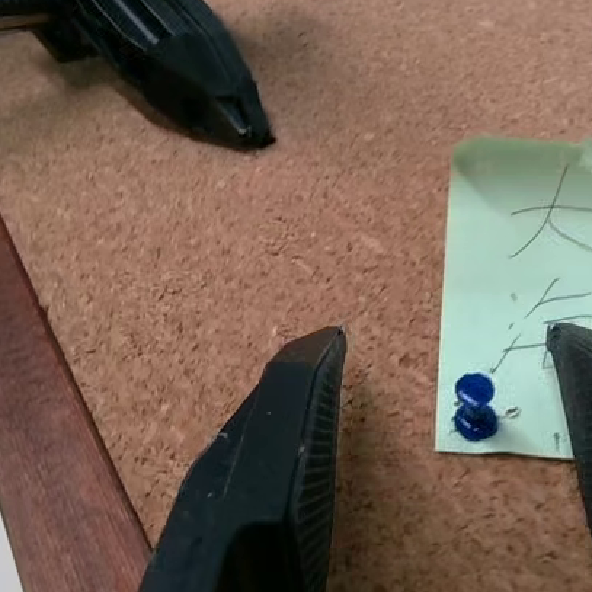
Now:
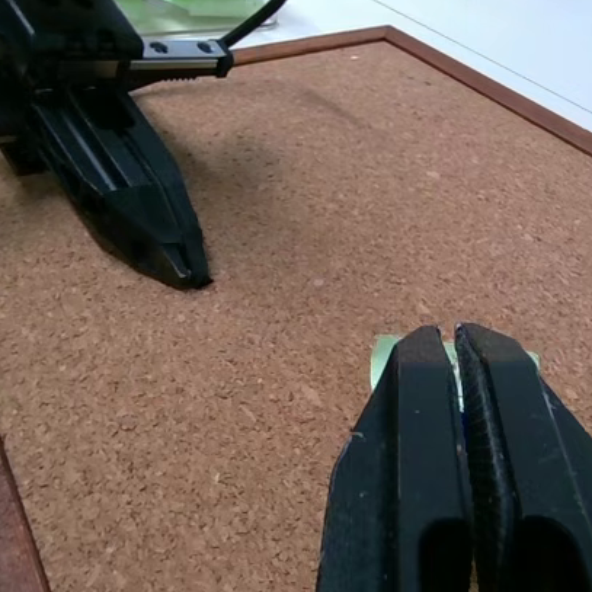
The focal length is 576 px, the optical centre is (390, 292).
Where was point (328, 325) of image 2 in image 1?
[383, 175]
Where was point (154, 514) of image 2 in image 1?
[210, 370]
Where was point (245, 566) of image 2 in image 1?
hidden
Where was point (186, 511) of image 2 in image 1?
[244, 365]
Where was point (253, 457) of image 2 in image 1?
[313, 308]
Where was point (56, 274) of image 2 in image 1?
[87, 156]
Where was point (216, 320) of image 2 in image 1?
[259, 182]
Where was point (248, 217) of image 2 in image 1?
[284, 84]
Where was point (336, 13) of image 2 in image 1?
out of view
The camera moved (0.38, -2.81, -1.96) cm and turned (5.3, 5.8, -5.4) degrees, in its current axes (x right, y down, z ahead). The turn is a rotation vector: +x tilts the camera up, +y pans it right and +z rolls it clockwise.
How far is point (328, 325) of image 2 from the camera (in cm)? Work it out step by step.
Match in image 1: (383, 175)
Lens distortion: small
Corrected for the turn = (383, 175) rotated by (-5.3, -5.8, 5.4) degrees = (333, 226)
Parallax in y = 226 - 325 = -99 px
Pixels from centre = 226 - 292 = -66 px
Depth = (focal length × move down - pixels from centre × move ahead) / parallax = (576 × (-2.81) - (-66) × (-1.96)) / (-99) = (-1618.56 - 129.36) / (-99) = -1747.92 / (-99) = 17.7 cm
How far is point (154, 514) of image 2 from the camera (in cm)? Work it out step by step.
Match in image 1: (210, 370)
Lens distortion: small
Corrected for the turn = (210, 370) rotated by (-5.3, -5.8, 5.4) degrees = (131, 408)
Parallax in y = 408 - 514 = -106 px
Pixels from centre = 408 - 292 = 116 px
Depth = (focal length × move down - pixels from centre × move ahead) / parallax = (576 × (-2.81) - 116 × (-1.96)) / (-106) = (-1618.56 - (-227.36)) / (-106) = -1391.2 / (-106) = 13.1 cm
